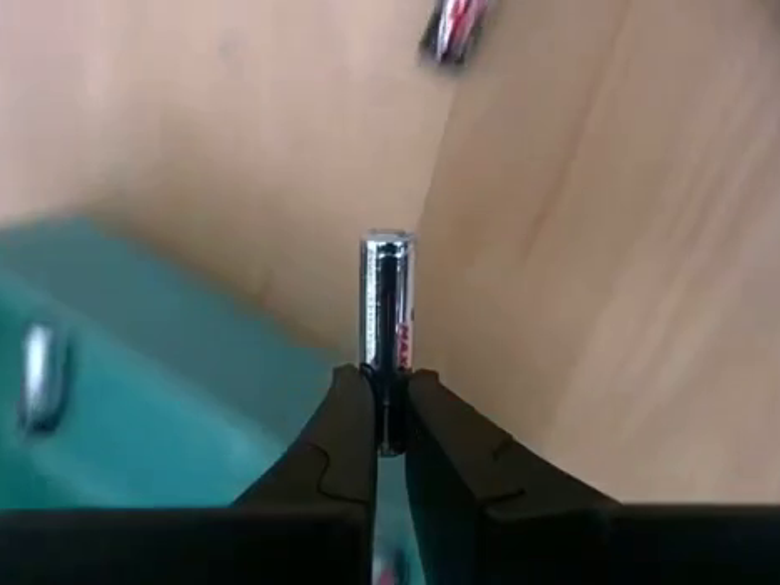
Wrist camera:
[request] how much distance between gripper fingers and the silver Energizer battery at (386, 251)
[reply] I estimate 3.2 centimeters.
